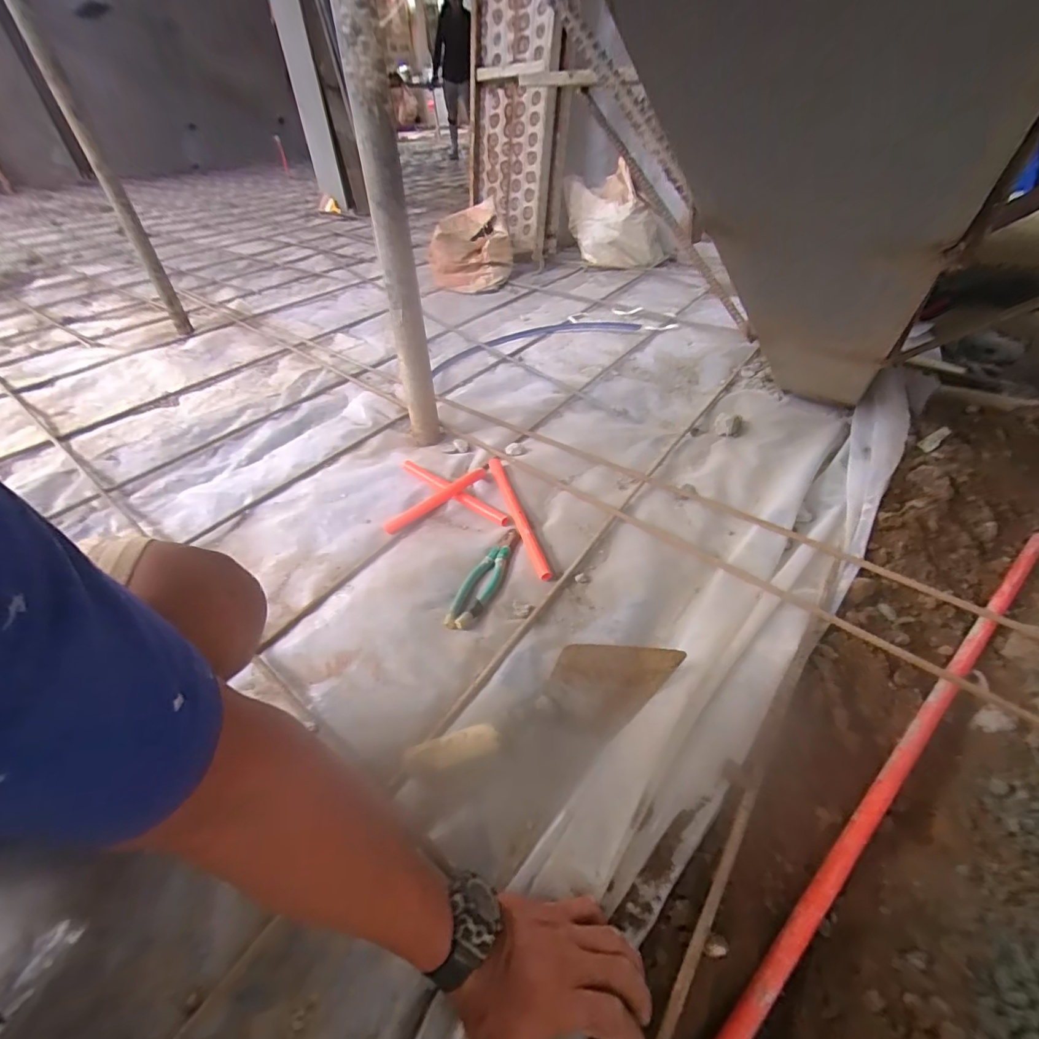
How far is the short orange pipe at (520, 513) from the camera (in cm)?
83.1
